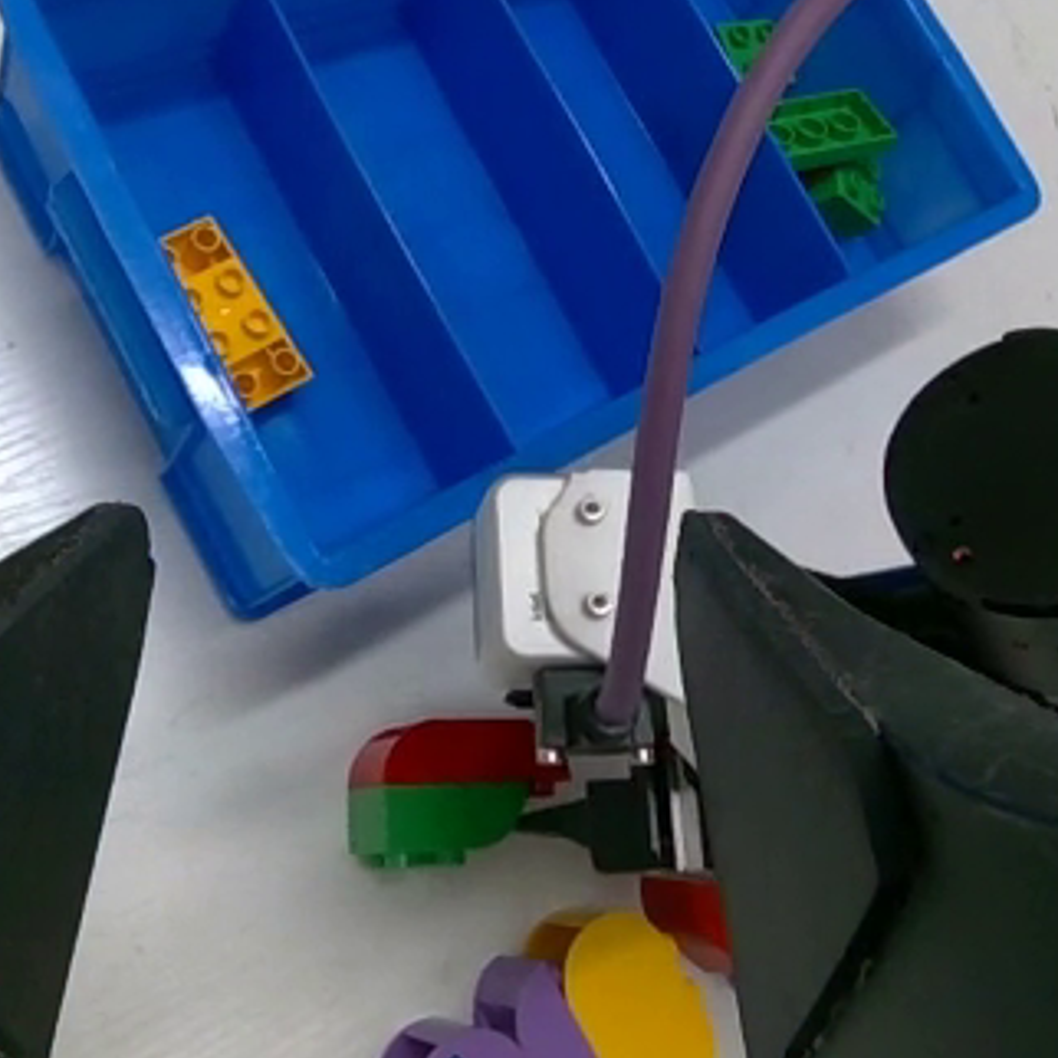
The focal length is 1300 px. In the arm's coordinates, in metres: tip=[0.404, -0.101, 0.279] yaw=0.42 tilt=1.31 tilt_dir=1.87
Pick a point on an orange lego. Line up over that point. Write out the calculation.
Orange lego: at (248, 333)
Spot straight below the gripper: (64, 773)
Error right in the picture ≈ 0.038 m
Error up in the picture ≈ 0.136 m
Picture right, in the arm's axes = (cos(yaw), sin(yaw)) = (cos(0.42), sin(0.42)) = (0.913, 0.408)
Picture up, in the arm's axes = (-sin(yaw), cos(yaw)) = (-0.408, 0.913)
Move = error right × picture right + error up × picture up = 0.038 × (0.913, 0.408) + 0.136 × (-0.408, 0.913) = (-0.021, 0.140) m
Target = tip + move = (0.404, -0.101) + (-0.021, 0.140) = (0.383, 0.039) m
Length of the move = √((-0.021)² + 0.140²) = 0.142 m
Lined up before moving (within 0.02 m)? 0.142 ≥ 0.02, so no
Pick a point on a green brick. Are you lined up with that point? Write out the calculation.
Green brick: at (823, 133)
Spot straight below the gripper: (64, 773)
Error right in the picture ≈ 0.261 m
Error up in the picture ≈ 0.259 m
Picture right, in the arm's axes = (cos(yaw), sin(yaw)) = (cos(0.42), sin(0.42)) = (0.913, 0.408)
Picture up, in the arm's axes = (-sin(yaw), cos(yaw)) = (-0.408, 0.913)
Move = error right × picture right + error up × picture up = 0.261 × (0.913, 0.408) + 0.259 × (-0.408, 0.913) = (0.133, 0.343) m
Target = tip + move = (0.404, -0.101) + (0.133, 0.343) = (0.537, 0.242) m
Length of the move = √(0.133² + 0.343²) = 0.368 m
Lined up (within 0.02 m)? 0.368 ≥ 0.02, so no
